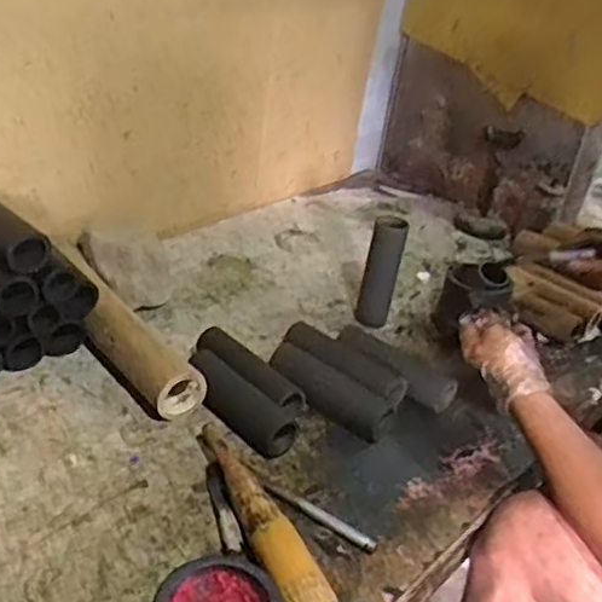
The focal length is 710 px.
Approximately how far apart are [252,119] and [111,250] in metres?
0.432

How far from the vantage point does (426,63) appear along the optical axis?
1.554 metres

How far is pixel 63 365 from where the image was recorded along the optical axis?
97.0 centimetres

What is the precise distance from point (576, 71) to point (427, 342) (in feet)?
2.018

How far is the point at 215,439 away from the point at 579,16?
1.014m

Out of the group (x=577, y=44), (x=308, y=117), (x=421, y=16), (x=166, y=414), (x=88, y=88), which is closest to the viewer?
(x=166, y=414)

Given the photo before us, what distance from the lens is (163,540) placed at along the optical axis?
72.8 cm

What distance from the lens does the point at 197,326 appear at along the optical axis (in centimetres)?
110.0

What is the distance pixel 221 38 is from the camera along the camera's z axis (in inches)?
48.47

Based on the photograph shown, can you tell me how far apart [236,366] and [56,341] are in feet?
0.852

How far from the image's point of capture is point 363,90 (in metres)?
1.613

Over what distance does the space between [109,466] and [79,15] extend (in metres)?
0.629

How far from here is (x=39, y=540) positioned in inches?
27.72

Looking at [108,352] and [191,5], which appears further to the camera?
[191,5]

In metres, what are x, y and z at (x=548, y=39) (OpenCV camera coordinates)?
(0.463, -0.491, 1.388)

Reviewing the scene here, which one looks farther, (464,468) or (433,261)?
(433,261)

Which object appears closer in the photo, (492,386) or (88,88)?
(492,386)

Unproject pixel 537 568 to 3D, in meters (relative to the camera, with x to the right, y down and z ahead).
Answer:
(0.261, 0.297, 0.796)

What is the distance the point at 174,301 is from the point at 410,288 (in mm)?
429

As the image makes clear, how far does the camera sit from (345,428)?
91.9cm

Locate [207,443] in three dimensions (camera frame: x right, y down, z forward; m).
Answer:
(-0.112, 0.170, 0.842)

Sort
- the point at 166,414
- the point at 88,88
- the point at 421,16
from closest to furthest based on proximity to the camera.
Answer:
the point at 166,414 < the point at 88,88 < the point at 421,16

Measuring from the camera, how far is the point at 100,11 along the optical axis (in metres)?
1.023
